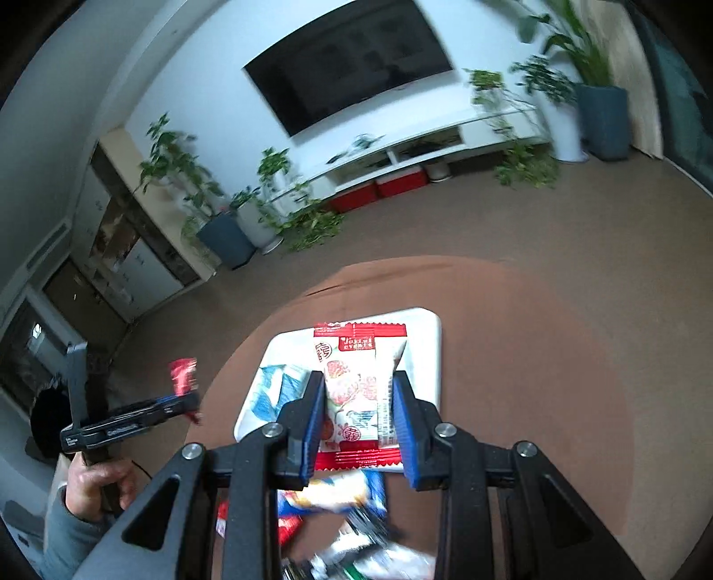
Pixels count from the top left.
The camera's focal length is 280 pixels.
1. Pixel (191, 297) vs pixel (476, 453): is the first one farther from the camera? (yes/no)
Yes.
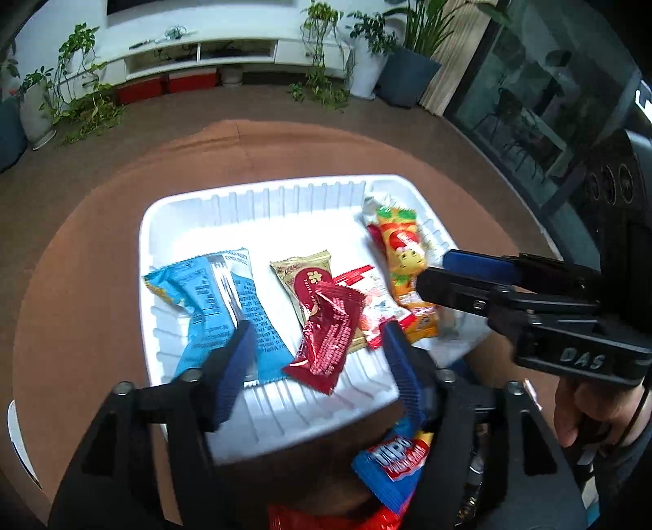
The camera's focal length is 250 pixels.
2. Pixel (320, 290) vs pixel (469, 132): is the first one farther from the camera? (yes/no)
No.
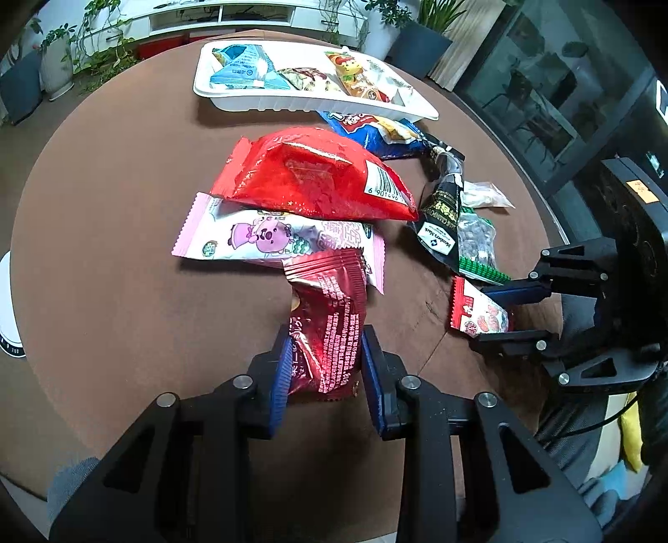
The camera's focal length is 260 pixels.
3. Pixel (416, 87) vs pixel (287, 94): is the first one farther from the camera? (yes/no)
Yes.
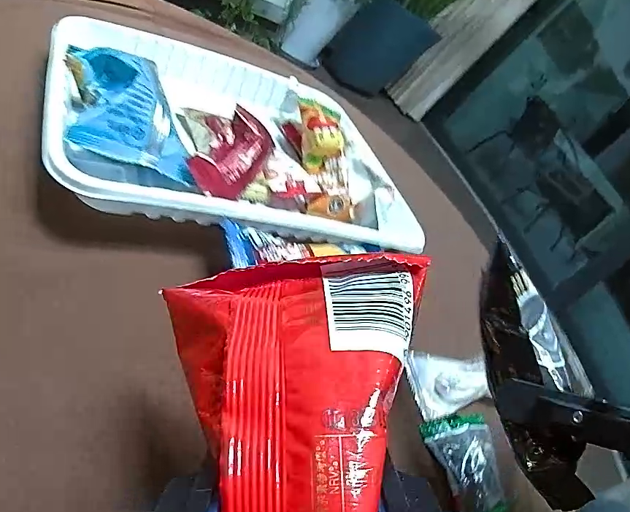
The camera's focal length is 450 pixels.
4. Pixel (31, 361) vs pixel (578, 288): is the first one farther from the camera? (yes/no)
No.
